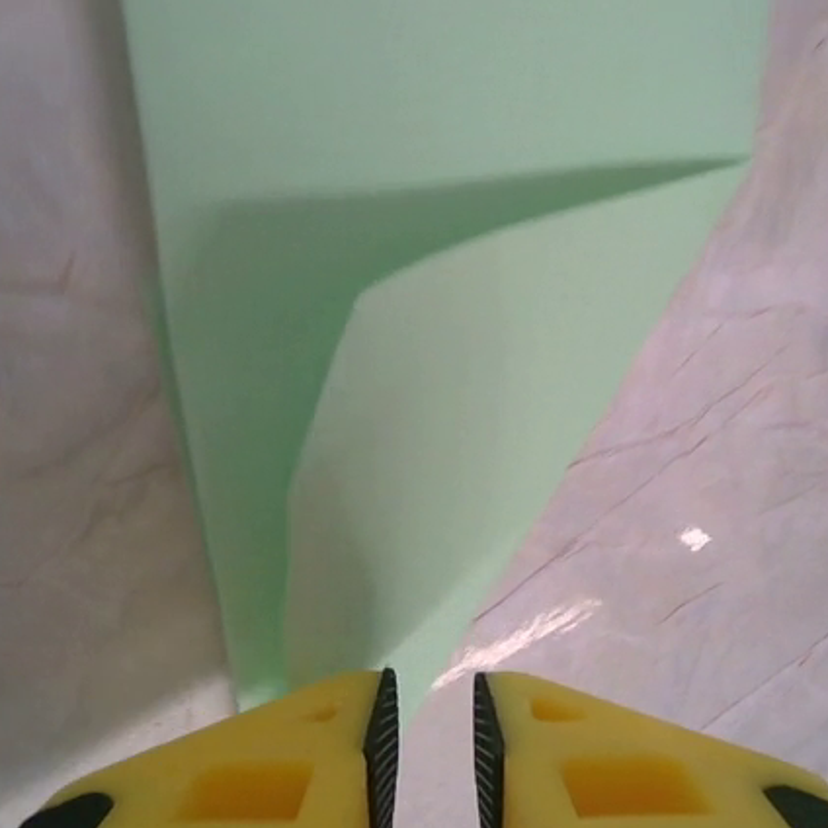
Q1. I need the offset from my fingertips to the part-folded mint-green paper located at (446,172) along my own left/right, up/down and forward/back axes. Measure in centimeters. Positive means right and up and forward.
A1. (0.2, 5.8, 3.5)

